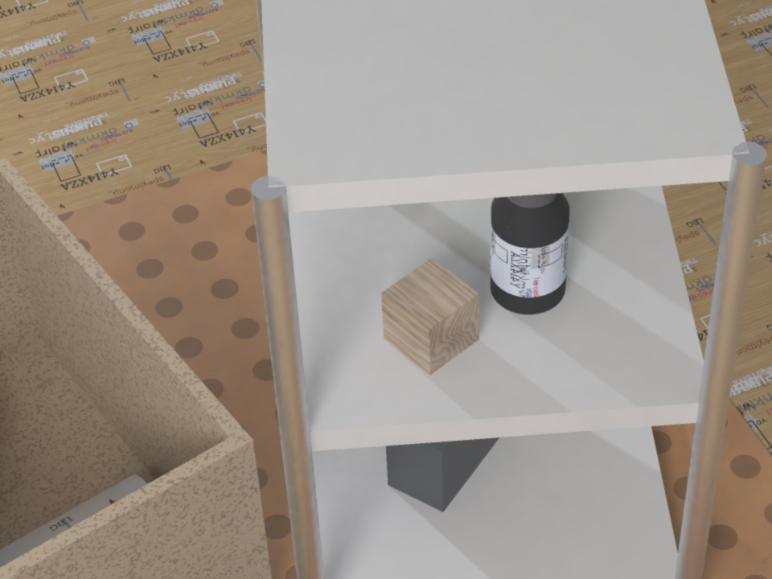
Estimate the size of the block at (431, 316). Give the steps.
Physical span: about 5.4 cm
Edges: (403, 277), (459, 353)
Apparent span = sqrt((459 - 403)^2 + (353 - 277)^2) = 94 px
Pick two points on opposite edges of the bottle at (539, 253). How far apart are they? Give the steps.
Physical span: about 4.3 cm
Edges: (490, 253), (567, 253)
Apparent span = 567 - 490 = 77 px
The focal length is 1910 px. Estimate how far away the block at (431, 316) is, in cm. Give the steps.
Distance from the camera = focal length * physical span / apparent span = 1910 * 5.4 / 94 = 109.7 cm
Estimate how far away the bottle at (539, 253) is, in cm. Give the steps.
Distance from the camera = focal length * physical span / apparent span = 1910 * 4.3 / 77 = 106.7 cm
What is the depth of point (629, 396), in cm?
106.1
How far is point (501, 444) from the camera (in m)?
1.28
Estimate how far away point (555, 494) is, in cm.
124.9
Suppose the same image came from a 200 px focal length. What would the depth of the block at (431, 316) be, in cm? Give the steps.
Distance from the camera = focal length * physical span / apparent span = 200 * 5.4 / 94 = 11.5 cm
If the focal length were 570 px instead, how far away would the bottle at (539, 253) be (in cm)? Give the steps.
Distance from the camera = focal length * physical span / apparent span = 570 * 4.3 / 77 = 31.8 cm
